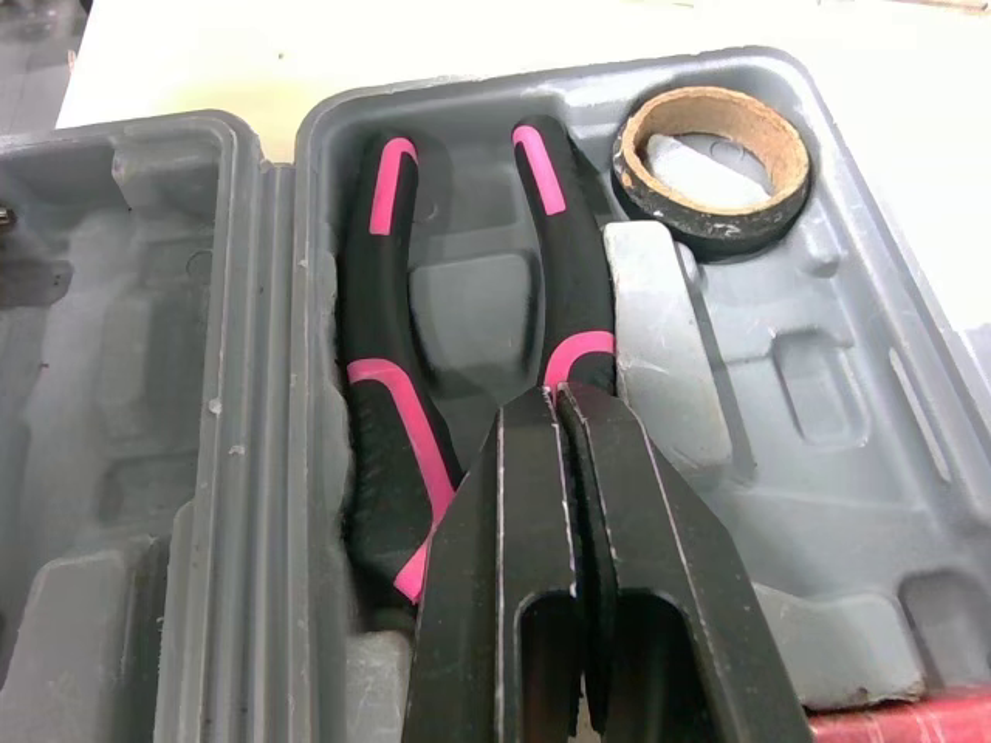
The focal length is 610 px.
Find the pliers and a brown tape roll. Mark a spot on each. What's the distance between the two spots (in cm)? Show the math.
Pliers: at (408, 471), depth ≈ 9.2 cm
Brown tape roll: at (717, 232), depth ≈ 11.5 cm
Difference in the image plane ≈ 6.9 cm
Depth difference = 11.5 − 9.2 = 2.3 cm
Total distance = √(difference in the image plane² + depth difference²) = √(6.9² + 2.3²) = 7.3 cm
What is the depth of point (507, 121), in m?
0.129
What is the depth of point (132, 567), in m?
0.095
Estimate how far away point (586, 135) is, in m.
0.131
